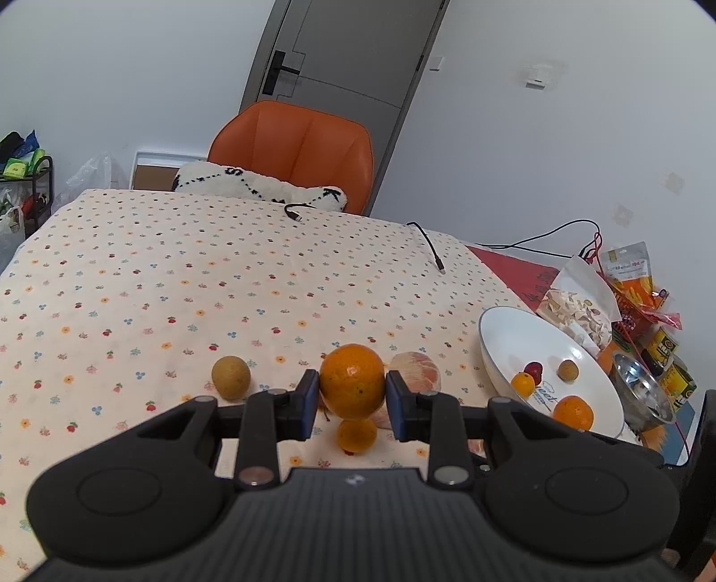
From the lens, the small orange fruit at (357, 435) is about 0.193 meters away.
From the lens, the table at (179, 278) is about 0.288 meters away.
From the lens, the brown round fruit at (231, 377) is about 0.192 meters away.
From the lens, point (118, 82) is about 1.023 meters away.
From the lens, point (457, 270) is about 0.536 meters away.
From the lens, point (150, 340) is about 0.215 meters away.
